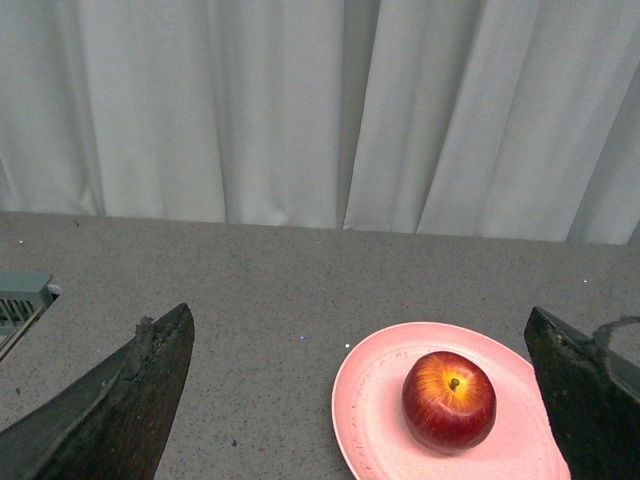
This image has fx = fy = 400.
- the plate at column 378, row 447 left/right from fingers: 44mm to the right.
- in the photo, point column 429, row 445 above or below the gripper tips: Below.
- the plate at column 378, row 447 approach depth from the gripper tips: 141mm.
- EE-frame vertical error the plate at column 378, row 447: 271mm down.
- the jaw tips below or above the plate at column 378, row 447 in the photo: Above.
